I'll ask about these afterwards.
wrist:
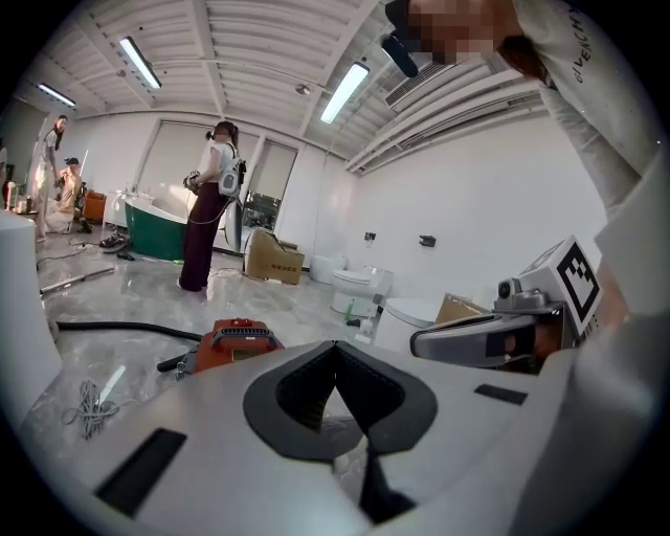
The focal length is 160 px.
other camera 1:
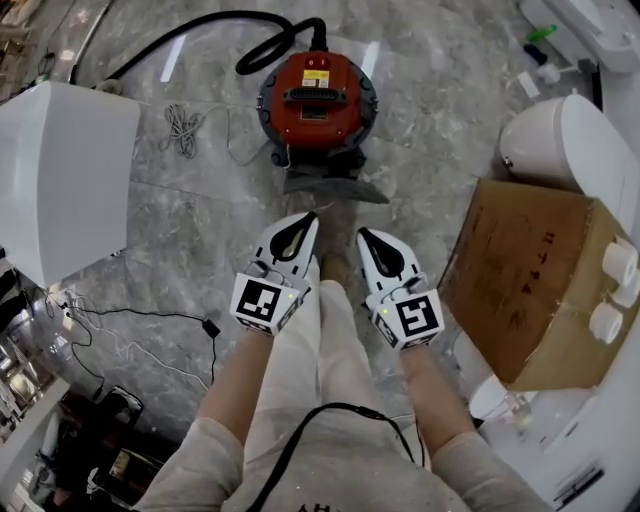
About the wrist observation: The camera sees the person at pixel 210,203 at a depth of 3.4 ft.
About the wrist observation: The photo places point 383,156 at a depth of 8.6 ft.
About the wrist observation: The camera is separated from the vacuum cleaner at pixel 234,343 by 1.0 ft.
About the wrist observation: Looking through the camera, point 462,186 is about 4.3 ft away.
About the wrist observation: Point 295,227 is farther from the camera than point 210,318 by 7.5 ft.
